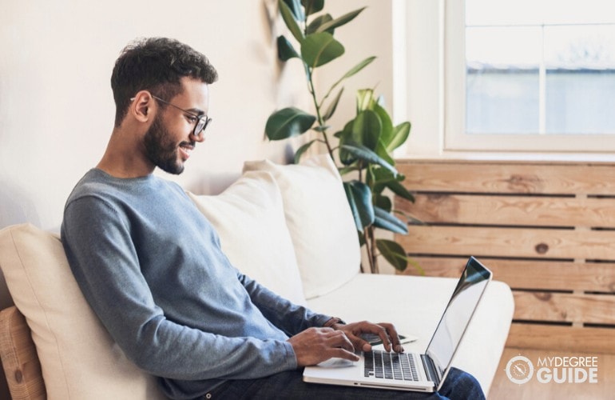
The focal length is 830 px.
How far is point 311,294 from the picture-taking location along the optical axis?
246cm

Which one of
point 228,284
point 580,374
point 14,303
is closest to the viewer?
point 14,303

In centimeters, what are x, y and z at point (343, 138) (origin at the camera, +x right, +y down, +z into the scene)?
(13, -22, 297)

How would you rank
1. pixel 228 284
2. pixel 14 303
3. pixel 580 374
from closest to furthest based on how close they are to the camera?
1. pixel 14 303
2. pixel 228 284
3. pixel 580 374

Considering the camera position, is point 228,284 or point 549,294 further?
point 549,294

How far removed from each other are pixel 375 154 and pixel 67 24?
4.90 ft

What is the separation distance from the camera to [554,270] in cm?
315

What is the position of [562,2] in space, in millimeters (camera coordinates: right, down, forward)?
(1050, -813, 3395)

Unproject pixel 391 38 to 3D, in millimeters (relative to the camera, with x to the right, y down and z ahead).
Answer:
(331, -635, 3240)

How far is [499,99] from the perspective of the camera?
3539 millimetres

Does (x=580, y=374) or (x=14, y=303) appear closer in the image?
(x=14, y=303)

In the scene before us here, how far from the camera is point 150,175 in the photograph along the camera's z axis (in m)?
1.56

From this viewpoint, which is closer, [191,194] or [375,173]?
[191,194]

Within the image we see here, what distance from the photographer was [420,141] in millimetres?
3520

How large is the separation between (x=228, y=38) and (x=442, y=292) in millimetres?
1020

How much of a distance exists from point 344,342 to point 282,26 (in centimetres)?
171

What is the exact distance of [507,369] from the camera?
9.91 feet

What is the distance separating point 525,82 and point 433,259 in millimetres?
883

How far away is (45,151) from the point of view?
1585 mm

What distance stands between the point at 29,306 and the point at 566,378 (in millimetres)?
2127

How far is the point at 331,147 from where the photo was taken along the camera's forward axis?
3.39m

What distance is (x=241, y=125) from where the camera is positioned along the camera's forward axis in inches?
102

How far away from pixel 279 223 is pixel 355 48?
1290mm
